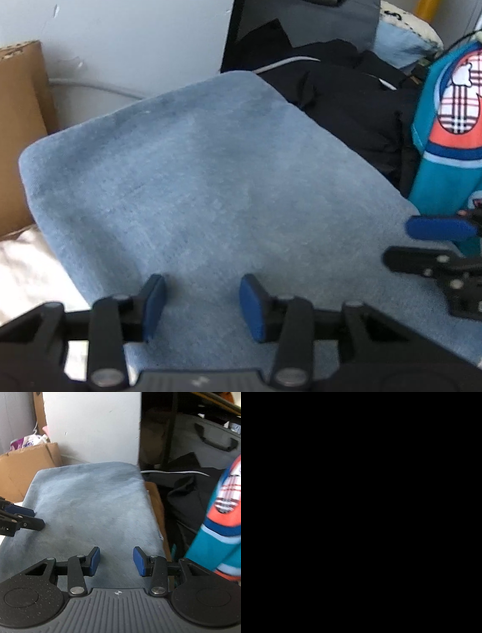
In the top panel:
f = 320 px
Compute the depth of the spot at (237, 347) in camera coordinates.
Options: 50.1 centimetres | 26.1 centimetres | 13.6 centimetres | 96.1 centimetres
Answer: 13.6 centimetres
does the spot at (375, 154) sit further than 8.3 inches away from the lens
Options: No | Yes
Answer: Yes
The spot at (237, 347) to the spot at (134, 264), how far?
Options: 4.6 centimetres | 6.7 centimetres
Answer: 6.7 centimetres
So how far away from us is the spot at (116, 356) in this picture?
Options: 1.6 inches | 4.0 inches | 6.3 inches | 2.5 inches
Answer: 2.5 inches
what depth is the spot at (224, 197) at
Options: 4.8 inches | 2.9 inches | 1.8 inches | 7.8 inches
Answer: 7.8 inches
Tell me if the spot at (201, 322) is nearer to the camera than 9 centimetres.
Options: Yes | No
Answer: No
